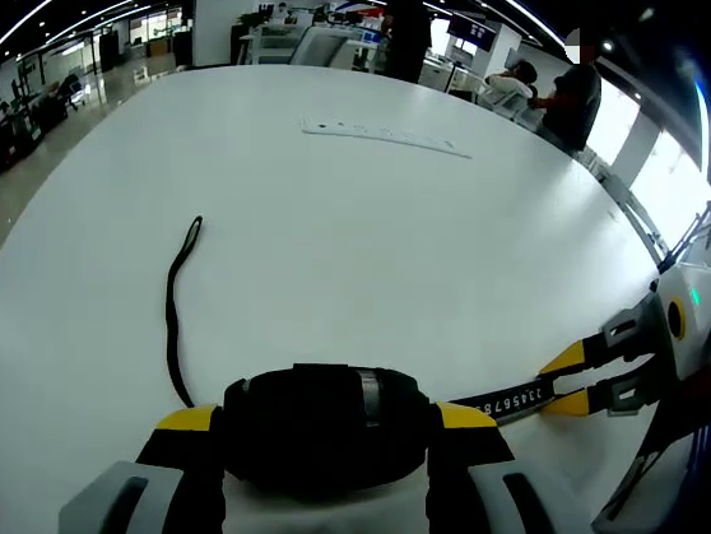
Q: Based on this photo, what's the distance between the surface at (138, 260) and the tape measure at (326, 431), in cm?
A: About 21.5 cm apart.
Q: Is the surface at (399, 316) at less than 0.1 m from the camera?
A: No.
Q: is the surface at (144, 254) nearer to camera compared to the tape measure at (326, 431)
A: No.
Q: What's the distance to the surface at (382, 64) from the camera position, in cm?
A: Roughly 239.2 cm from the viewpoint.
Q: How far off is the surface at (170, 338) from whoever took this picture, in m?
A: It's about 0.145 m away.
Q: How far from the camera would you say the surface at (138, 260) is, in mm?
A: It's roughly 177 mm from the lens.
